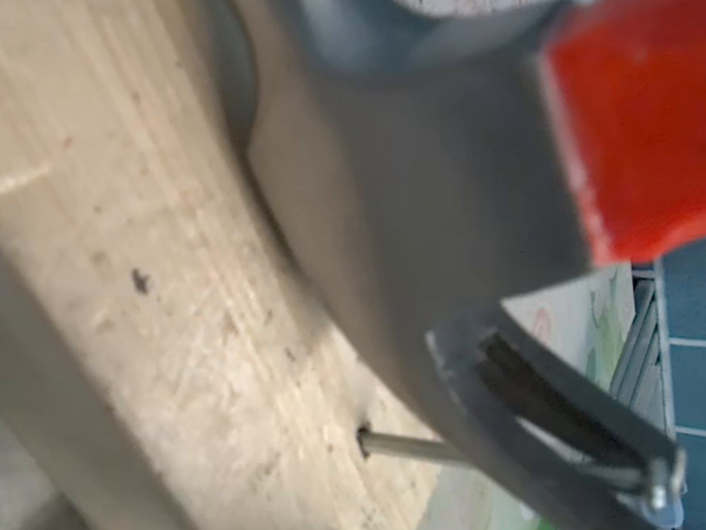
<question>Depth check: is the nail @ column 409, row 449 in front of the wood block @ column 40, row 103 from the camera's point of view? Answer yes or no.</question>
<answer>no</answer>
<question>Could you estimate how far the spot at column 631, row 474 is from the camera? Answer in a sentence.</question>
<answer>I'd say 3.5 inches.</answer>
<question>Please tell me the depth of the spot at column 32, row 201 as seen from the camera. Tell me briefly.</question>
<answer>Around 2.2 inches.</answer>
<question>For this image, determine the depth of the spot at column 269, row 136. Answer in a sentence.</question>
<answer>It's 3.1 inches away.</answer>
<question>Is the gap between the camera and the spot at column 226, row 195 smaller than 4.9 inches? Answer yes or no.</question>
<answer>yes</answer>
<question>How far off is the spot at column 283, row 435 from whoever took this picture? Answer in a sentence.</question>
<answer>It's about 3.5 inches away.</answer>
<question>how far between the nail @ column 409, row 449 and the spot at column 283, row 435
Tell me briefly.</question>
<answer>Best guess: 1.2 inches.</answer>
